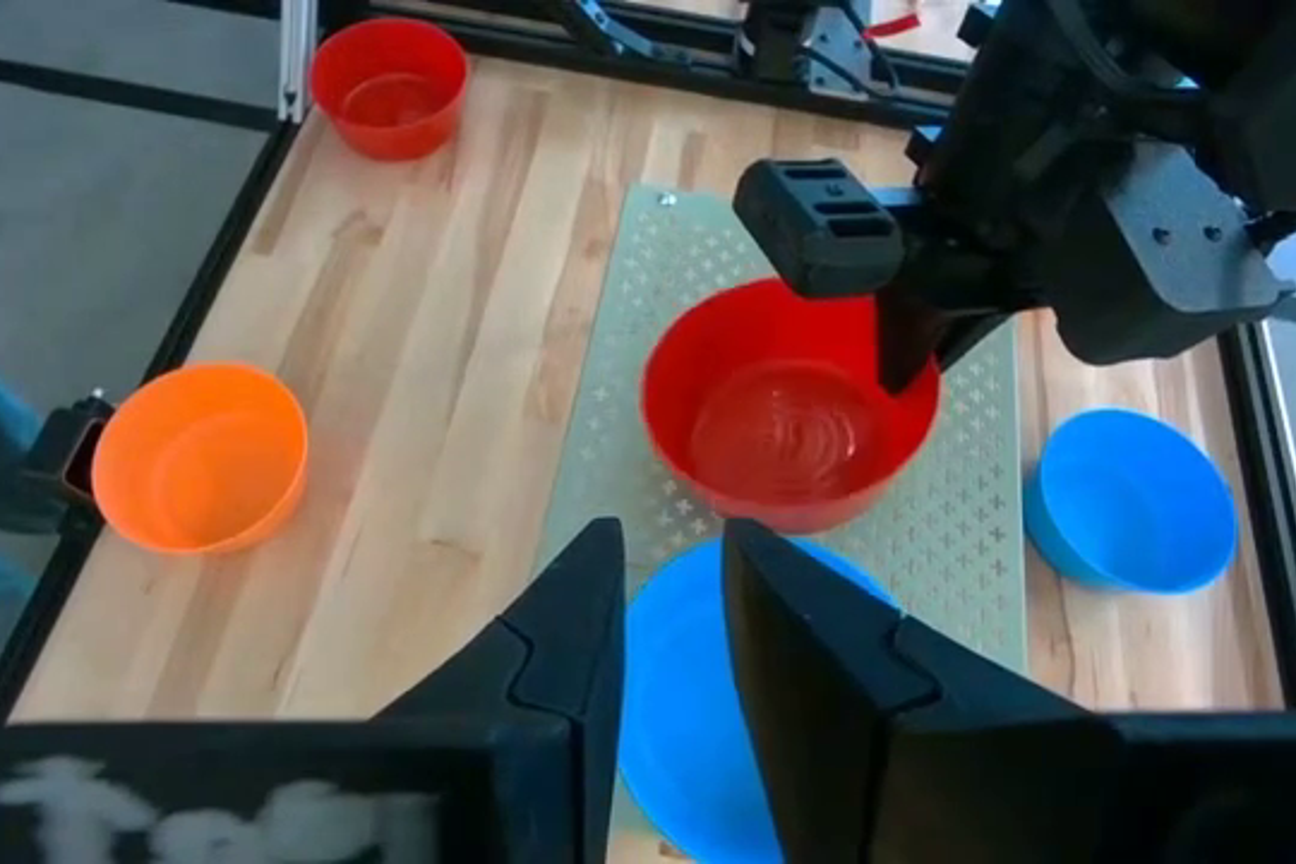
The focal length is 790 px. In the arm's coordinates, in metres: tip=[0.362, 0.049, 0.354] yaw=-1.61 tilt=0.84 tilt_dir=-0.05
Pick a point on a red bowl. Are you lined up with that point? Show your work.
Red bowl: at (786, 433)
Spot straight below the gripper: (641, 728)
Error right in the image ≈ 0.068 m
Error up in the image ≈ 0.129 m
Image right, in the arm's axes = (cos(yaw), sin(yaw)) = (cos(-1.61), sin(-1.61)) = (-0.039, -0.999)
Image up, in the arm's axes = (-sin(yaw), cos(yaw)) = (0.999, -0.039)
Move = error right * image right + error up * image up = 0.068 * (-0.039, -0.999) + 0.129 * (0.999, -0.039) = (0.126, -0.073) m
Goal = tip + move = (0.362, 0.049) + (0.126, -0.073) = (0.488, -0.024) m
Length of the move = sqrt(0.126^2 + (-0.073)^2) = 0.146 m
Lined up (within 0.02 m)? 0.146 >= 0.02, so no
